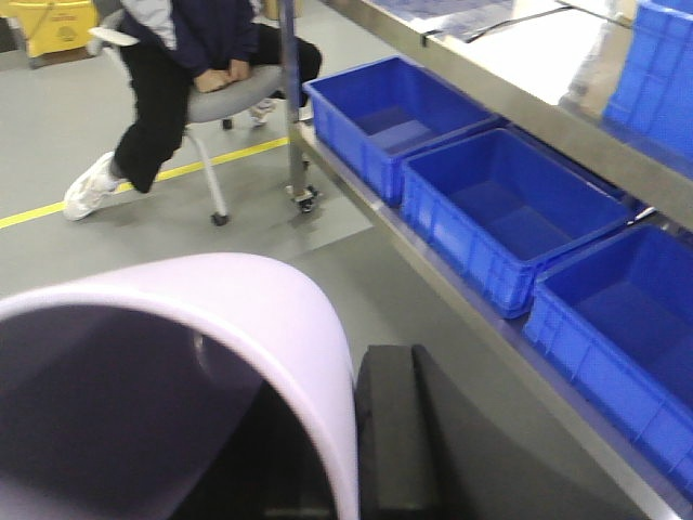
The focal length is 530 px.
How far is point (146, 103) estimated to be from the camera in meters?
1.67

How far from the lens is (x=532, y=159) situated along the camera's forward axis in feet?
4.32

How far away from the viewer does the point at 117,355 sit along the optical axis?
0.427ft

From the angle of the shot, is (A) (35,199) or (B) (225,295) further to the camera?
(A) (35,199)

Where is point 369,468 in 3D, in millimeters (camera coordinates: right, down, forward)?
(4, 35, 81)

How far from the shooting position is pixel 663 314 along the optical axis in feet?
3.62

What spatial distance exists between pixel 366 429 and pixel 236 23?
183.9 centimetres

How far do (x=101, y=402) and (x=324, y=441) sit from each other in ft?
0.24

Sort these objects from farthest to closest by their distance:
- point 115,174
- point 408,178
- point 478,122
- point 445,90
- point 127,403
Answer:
point 115,174
point 445,90
point 478,122
point 408,178
point 127,403

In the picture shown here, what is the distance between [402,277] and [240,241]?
0.59 metres

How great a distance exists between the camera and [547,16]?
1068 mm

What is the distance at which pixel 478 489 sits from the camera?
6.8 centimetres

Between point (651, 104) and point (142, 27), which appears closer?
point (651, 104)

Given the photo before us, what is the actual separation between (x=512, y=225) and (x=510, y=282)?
315 mm

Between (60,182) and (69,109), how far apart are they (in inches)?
25.38

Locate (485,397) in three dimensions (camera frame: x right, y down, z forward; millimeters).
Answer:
(375, 419, 1431)

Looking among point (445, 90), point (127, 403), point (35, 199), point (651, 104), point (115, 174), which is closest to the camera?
point (127, 403)

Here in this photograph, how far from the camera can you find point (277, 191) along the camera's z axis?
2131 millimetres

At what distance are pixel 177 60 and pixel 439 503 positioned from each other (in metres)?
1.81

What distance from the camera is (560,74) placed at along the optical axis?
2.876 feet

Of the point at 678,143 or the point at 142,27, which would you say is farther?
the point at 142,27

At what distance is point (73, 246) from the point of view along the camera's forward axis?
191.5 centimetres

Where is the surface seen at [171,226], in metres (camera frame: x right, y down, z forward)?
(-0.639, -0.049, 1.981)
